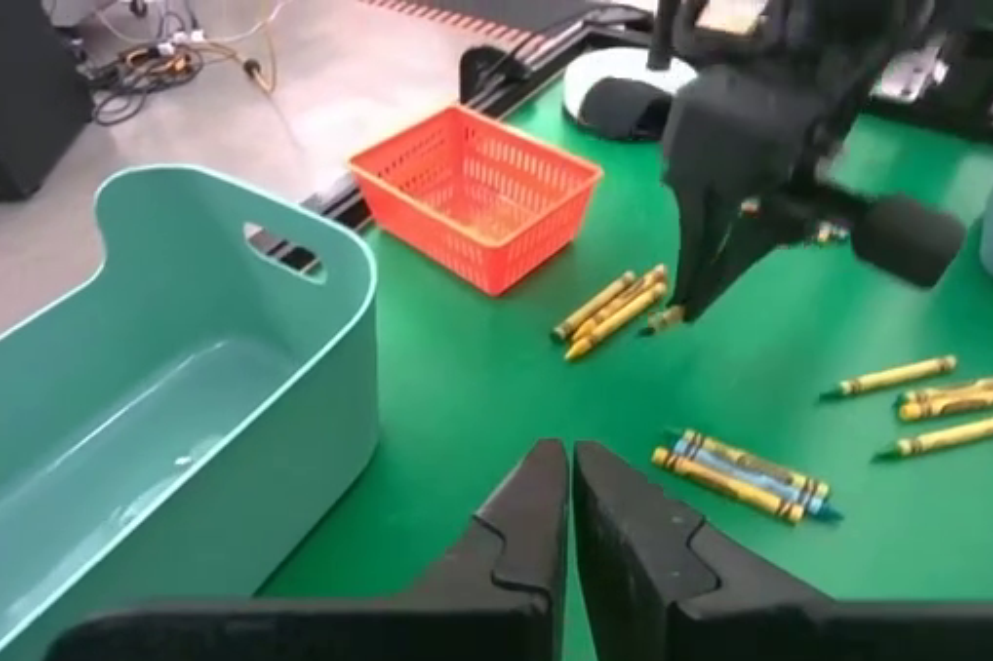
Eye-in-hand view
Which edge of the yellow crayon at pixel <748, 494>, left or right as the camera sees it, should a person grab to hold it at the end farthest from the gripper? right
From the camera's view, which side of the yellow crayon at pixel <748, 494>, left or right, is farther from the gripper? right
